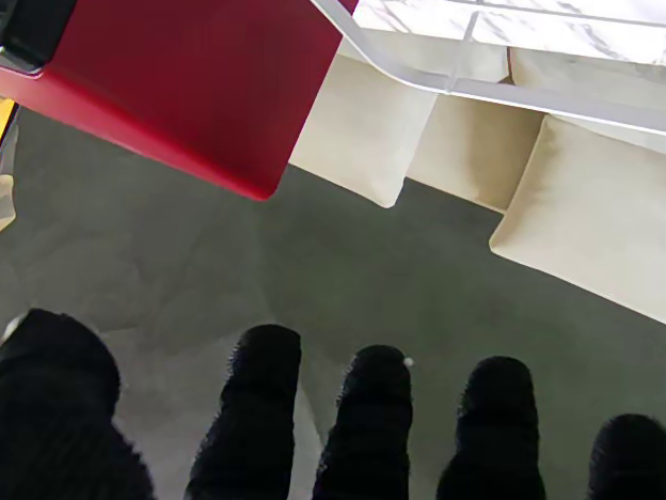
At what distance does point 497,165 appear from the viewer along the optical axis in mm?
612

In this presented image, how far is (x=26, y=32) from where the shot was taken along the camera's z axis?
0.808 feet

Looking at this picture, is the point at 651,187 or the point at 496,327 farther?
the point at 496,327

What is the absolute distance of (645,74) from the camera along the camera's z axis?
0.503 meters

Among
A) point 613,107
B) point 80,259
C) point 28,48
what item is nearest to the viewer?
point 28,48

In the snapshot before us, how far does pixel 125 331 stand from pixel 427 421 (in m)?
0.432

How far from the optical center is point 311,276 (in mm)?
683

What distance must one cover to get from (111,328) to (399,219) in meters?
0.428

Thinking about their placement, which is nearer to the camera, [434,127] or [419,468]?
[419,468]

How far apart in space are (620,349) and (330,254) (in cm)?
31.9

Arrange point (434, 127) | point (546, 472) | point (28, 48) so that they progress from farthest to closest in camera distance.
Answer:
point (434, 127) > point (546, 472) > point (28, 48)

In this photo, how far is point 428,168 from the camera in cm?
64.4

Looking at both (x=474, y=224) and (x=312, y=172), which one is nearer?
(x=474, y=224)

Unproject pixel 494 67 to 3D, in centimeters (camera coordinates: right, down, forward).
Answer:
(16.3, -18.1, 59.8)

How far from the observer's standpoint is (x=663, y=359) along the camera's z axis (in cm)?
51.1

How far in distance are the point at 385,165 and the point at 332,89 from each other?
123 millimetres

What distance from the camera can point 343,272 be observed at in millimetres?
667

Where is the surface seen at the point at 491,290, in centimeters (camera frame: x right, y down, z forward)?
(16.2, 4.2, 59.4)

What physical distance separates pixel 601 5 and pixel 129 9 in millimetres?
276

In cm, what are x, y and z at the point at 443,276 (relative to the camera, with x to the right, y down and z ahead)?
(11.7, 2.9, 61.8)

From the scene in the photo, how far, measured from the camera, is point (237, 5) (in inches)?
12.55

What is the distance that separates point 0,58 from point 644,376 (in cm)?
53.2

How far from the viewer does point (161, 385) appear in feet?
2.409
